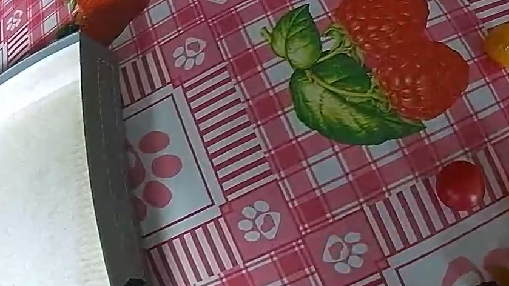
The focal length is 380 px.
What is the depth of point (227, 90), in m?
0.178
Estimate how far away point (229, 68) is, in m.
0.179
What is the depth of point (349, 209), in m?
0.165
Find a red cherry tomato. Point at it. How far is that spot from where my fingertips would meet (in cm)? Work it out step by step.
Where the fingertips would meet: pixel (309, 272), depth ~ 13.1 cm
Red cherry tomato: pixel (459, 186), depth ~ 14.7 cm
Forward = object depth - fingertip depth = 14.7 - 13.1 = 1.6 cm
Right of the fingertips ~ 6.2 cm
Down from the fingertips ~ -3.0 cm
Distance = sqrt(forward**2 + right**2 + down**2) = sqrt(1.6**2 + 6.2**2 + (-3.0)**2) = 7.1 cm
